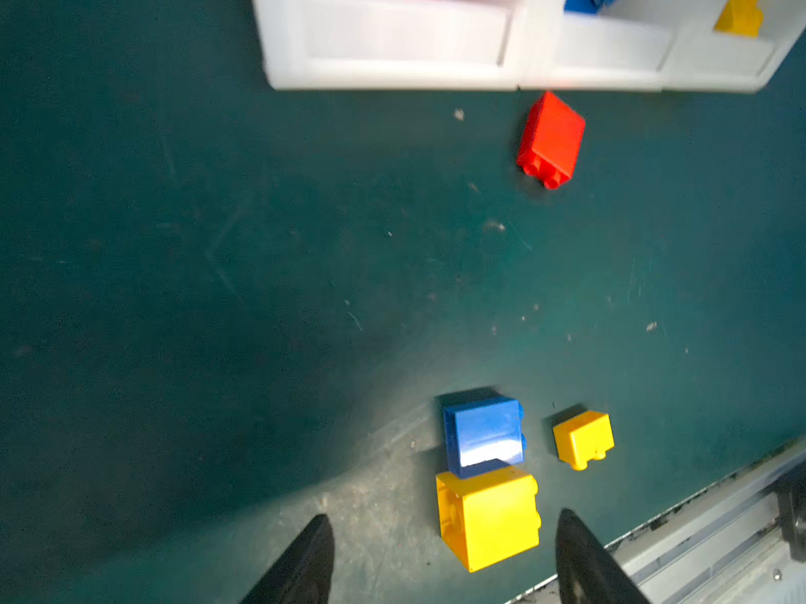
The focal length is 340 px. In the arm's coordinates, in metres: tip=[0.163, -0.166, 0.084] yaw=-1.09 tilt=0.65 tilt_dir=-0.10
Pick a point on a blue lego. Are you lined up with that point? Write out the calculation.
Blue lego: pixel (485, 437)
Going straight down, the gripper lands at: (378, 446)
Error right in the picture ≈ 0.051 m
Error up in the picture ≈ 0.001 m
Picture right, in the arm's axes = (cos(yaw), sin(yaw)) = (cos(-1.09), sin(-1.09)) = (0.462, -0.887)
Picture up, in the arm's axes = (-sin(yaw), cos(yaw)) = (0.887, 0.462)
Move = error right · picture right + error up · picture up = 0.051 · (0.462, -0.887) + 0.001 · (0.887, 0.462) = (0.024, -0.045) m
Goal = tip + move = (0.163, -0.166) + (0.024, -0.045) = (0.187, -0.211) m
Length of the move = √(0.024² + (-0.045)²) = 0.051 m
Lined up (within 0.02 m)? 0.051 ≥ 0.02, so no
